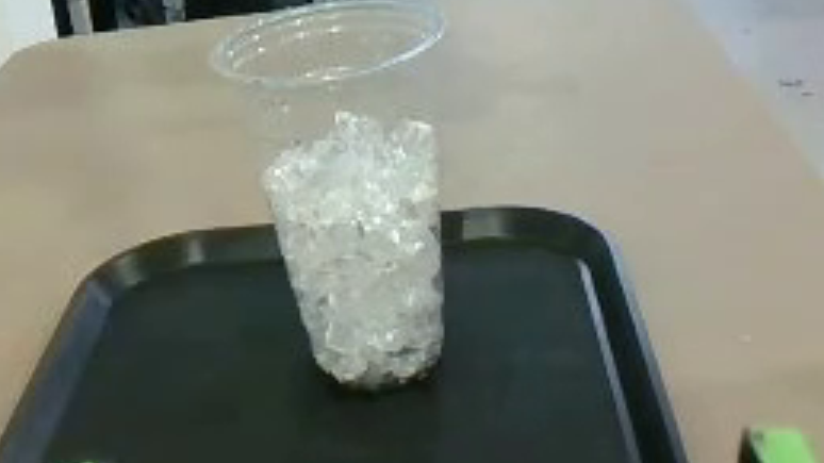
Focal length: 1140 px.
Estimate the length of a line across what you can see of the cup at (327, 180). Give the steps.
Physical span ≈ 15.5 cm
Endpoints: (327, 4), (327, 371)
Span in the image = 371 - 4 = 367 px
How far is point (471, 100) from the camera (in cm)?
77.6
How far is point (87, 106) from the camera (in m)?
0.849
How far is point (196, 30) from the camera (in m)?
1.004
